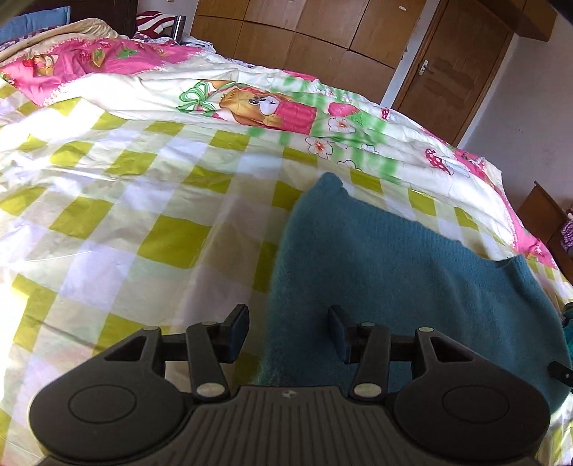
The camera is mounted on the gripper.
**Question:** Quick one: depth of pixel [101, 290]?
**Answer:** approx. 16.3 cm

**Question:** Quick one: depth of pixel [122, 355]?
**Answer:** approx. 7.3 cm

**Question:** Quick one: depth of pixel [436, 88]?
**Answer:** approx. 201.5 cm

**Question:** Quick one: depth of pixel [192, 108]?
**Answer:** approx. 42.0 cm

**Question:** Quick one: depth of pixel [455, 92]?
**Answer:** approx. 199.7 cm

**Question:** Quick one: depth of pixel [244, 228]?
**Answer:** approx. 25.2 cm

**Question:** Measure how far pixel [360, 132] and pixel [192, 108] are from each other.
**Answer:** approx. 33.2 cm

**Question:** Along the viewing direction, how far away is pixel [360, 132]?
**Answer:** approx. 49.3 cm

